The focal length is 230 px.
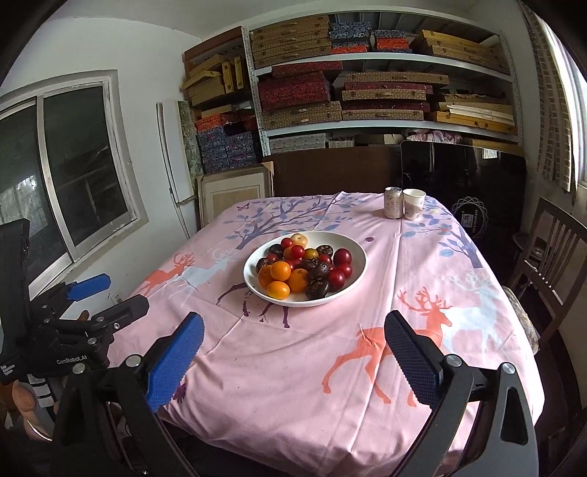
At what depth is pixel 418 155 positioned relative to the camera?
3.647 ft

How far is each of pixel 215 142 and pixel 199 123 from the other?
0.253 m

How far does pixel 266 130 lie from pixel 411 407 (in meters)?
1.629

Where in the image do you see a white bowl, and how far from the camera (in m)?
(352, 246), 0.503 m

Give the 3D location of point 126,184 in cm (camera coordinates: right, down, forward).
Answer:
(-115.9, -45.5, 117.8)

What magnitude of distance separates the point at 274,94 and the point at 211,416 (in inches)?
60.27

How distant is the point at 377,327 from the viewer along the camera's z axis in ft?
1.076

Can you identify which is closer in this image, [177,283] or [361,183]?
[177,283]

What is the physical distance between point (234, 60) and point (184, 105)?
1.783 feet

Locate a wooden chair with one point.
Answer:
(550, 257)

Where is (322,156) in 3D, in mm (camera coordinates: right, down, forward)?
(176, -620, 1390)

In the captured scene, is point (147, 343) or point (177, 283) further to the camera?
point (177, 283)

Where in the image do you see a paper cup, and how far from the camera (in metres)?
[414,204], 0.599 metres

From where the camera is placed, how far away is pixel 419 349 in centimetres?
7.5

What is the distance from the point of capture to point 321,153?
1.384 m

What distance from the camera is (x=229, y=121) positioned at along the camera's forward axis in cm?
159.9

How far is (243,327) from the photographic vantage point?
1.231 feet

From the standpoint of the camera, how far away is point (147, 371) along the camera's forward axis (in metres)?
0.062

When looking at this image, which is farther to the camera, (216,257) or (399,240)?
(216,257)

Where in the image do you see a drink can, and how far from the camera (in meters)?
[393, 203], 0.637 meters

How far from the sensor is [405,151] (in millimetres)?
1133
